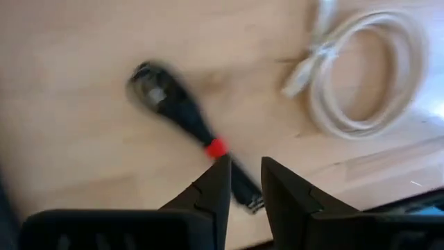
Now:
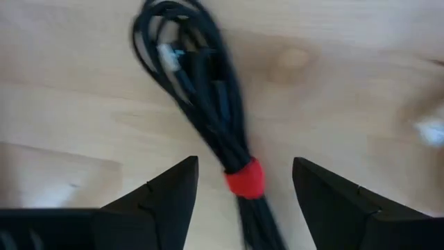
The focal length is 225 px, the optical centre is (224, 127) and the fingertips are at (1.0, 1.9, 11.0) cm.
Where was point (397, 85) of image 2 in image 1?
[267, 76]
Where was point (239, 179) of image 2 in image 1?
[212, 150]
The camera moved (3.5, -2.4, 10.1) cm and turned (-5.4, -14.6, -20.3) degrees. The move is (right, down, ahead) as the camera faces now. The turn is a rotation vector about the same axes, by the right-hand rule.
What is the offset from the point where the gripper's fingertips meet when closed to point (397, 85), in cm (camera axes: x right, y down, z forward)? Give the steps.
In image 1: (267, 76)
Lens distortion: too large to triangulate
Depth ≈ 11.7 cm
Right of the camera ≈ 9.2 cm
Down from the camera ≈ -2.2 cm
From the fingertips = (right, down, depth) − fingertips = (9.2, -2.2, 11.7) − (1.0, 1.9, 11.0) = (8.2, -4.1, 0.7) cm
Would the fingertips close on that exact spot? no
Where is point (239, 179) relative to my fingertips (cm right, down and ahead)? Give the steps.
In image 1: (212, 150)
Lens distortion: small
With the camera's turn undone = (212, 150) rotated by (5.4, 14.6, 20.3) degrees = (265, 134)
Disparity in y = 134 − 179 = -45 px
Pixels from centre = 134 − 127 = 7 px
Depth = (focal length × move down − pixels from centre × move ahead) / disparity = (225 × (-2.4) − 7 × 10.1) / (-45) = (-540 − 70.7) / (-45) = -610.7 / (-45) = 13.6 cm
Right of the camera = (x − centre x) × depth / focal length = (239 − 224) × 13.6 / 225 = 0.9 cm
Down from the camera = (y − centre y) × depth / focal length = (179 − 127) × 13.6 / 225 = 3.1 cm
From the fingertips = (right, down, depth) − fingertips = (0.9, 3.1, 13.6) − (1.0, 1.9, 11.0) = (-0.1, 1.2, 2.6) cm
Would the fingertips close on that exact spot? no
